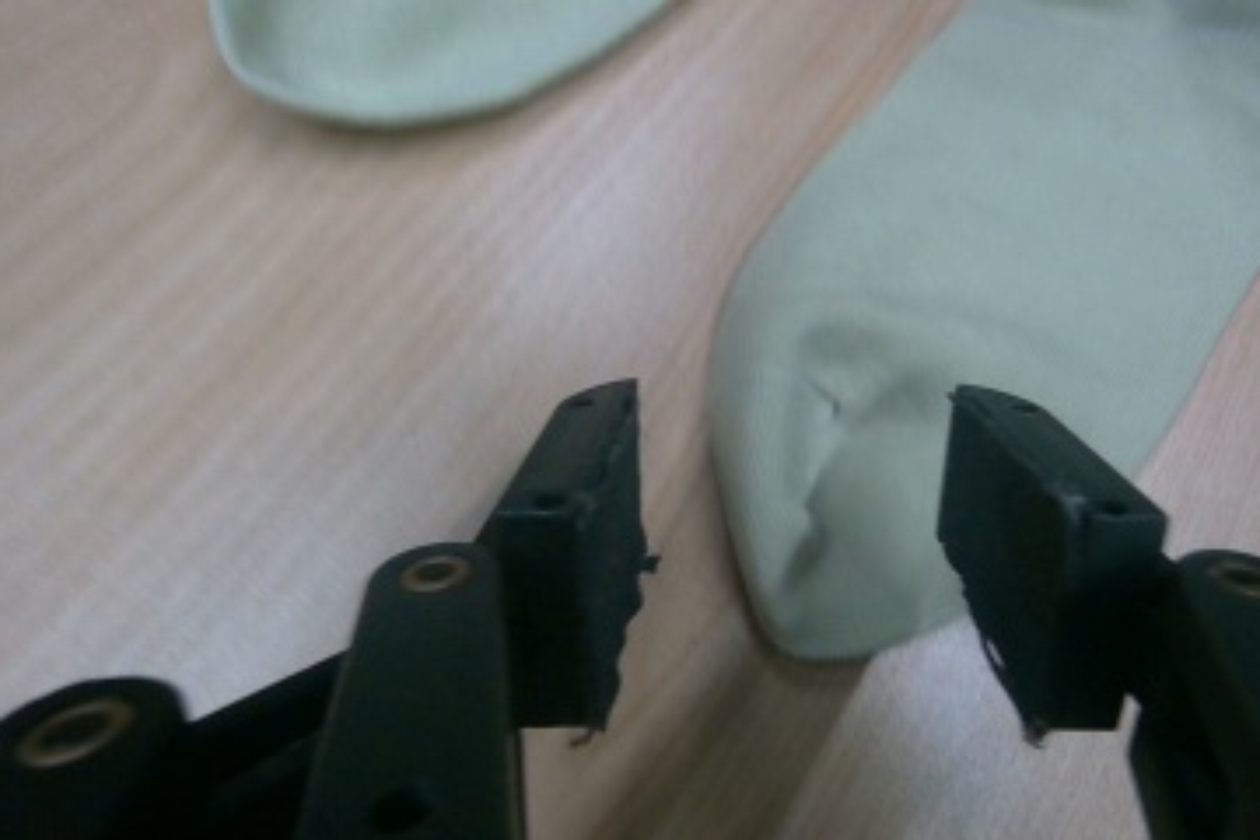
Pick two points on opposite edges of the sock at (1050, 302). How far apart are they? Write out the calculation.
Actual size ≈ 7.8 cm
Edges: (847, 136), (1178, 406)
Apparent size = √((1178 - 847)² + (406 - 136)²) = 427 px
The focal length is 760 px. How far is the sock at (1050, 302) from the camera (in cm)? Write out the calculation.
Depth = focal length × actual size / apparent size = 760 × 7.8 / 427 = 13.9 cm
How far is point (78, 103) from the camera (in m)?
0.135
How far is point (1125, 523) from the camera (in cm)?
6.9
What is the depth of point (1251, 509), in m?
0.129
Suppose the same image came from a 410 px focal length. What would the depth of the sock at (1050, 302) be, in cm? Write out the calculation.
Depth = focal length × actual size / apparent size = 410 × 7.8 / 427 = 7.5 cm
